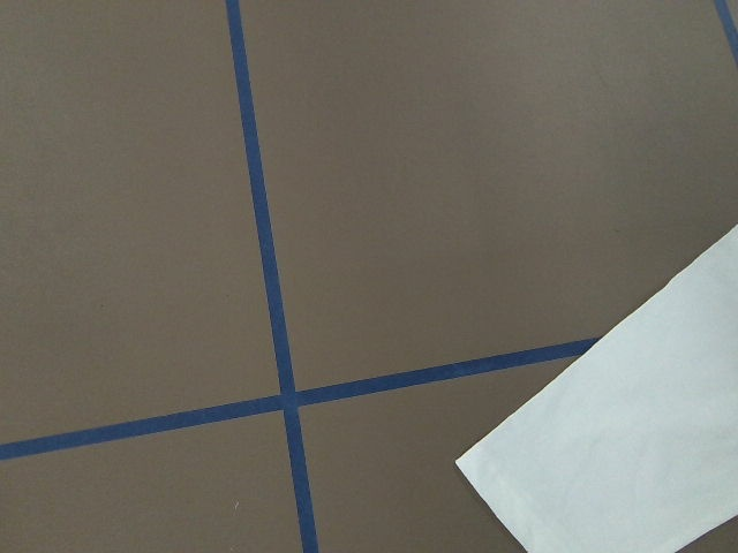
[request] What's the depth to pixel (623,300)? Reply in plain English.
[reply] Pixel (623,300) appears at a camera distance of 38.8 centimeters.
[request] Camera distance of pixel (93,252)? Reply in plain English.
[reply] From the look of it, pixel (93,252) is 37.3 centimeters from the camera.
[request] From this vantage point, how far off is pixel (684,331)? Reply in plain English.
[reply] Looking through the camera, pixel (684,331) is about 38.6 centimeters away.
